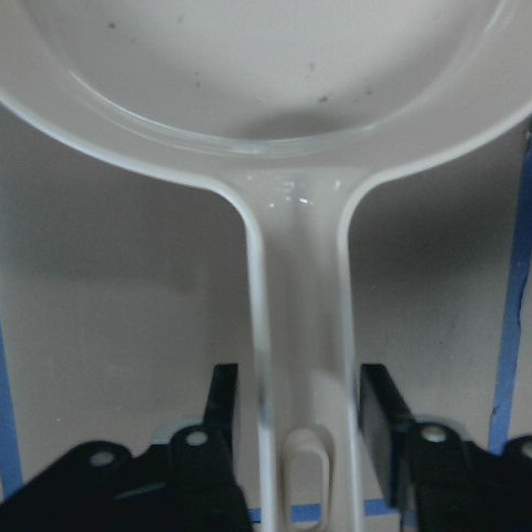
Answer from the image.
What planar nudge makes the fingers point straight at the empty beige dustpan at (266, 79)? 0.5 in to the left and 3.9 in up, then it's aligned.
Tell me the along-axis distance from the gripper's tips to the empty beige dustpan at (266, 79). 2.6 in forward.
